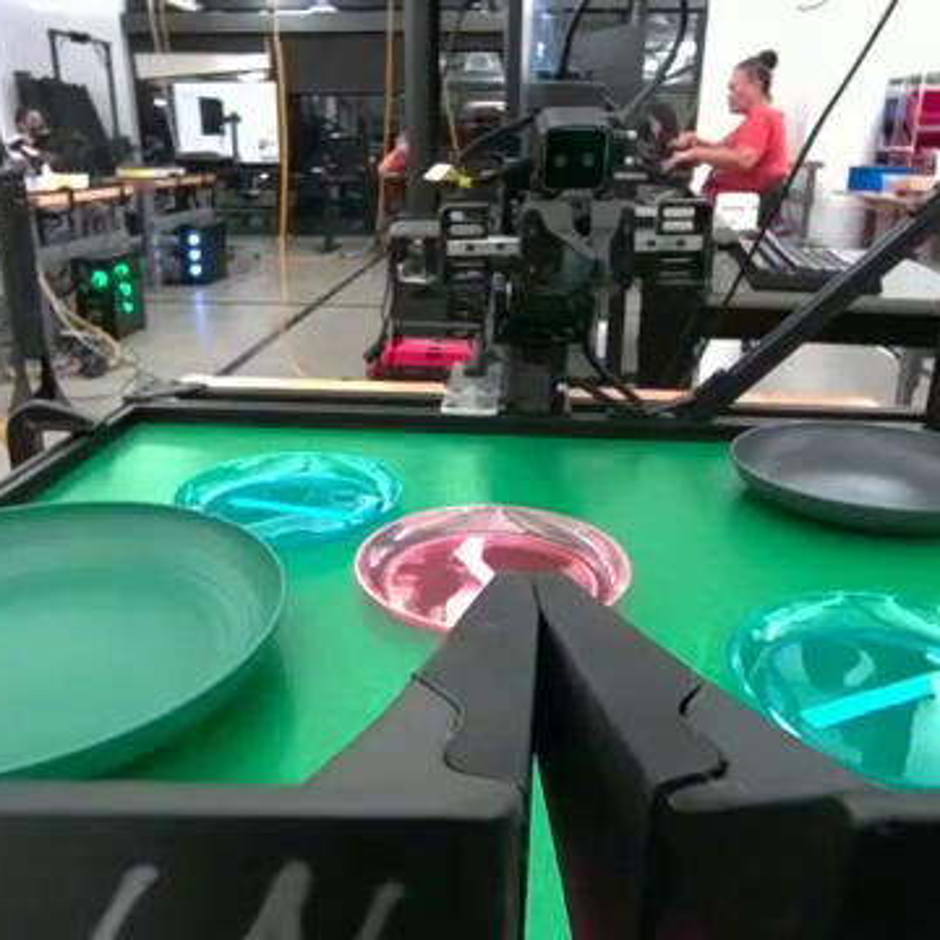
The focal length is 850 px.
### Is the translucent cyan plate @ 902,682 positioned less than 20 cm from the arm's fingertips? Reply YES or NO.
NO

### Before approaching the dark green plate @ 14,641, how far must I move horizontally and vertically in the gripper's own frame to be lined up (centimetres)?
In the tool frame, pointing the fingers straight at the dark green plate @ 14,641 calls for a shift of 23 cm to the left and 17 cm down.

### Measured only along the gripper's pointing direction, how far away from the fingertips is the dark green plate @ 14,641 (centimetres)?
For the fingertips to be even with the dark green plate @ 14,641, the arm must advance 27 cm.

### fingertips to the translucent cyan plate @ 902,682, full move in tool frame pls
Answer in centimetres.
Measured from the fingertips in gripper coordinates, the translucent cyan plate @ 902,682 lies 20 cm to the right, 17 cm down and 24 cm forward.

